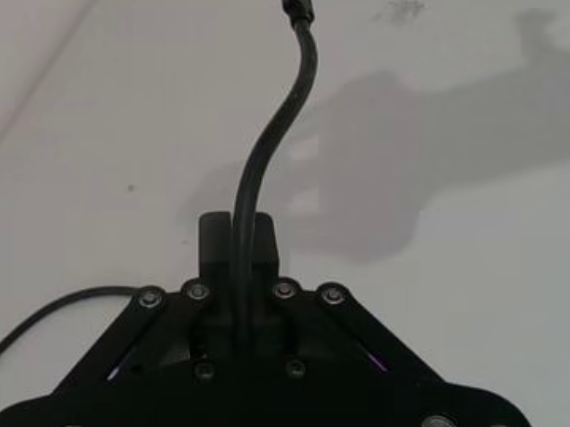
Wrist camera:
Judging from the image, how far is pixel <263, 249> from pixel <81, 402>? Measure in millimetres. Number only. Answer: 64
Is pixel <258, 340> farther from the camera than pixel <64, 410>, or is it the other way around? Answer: pixel <258, 340>
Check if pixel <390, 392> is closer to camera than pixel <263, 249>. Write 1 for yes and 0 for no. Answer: 1
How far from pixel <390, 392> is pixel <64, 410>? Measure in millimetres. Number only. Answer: 55
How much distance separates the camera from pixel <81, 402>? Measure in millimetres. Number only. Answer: 103
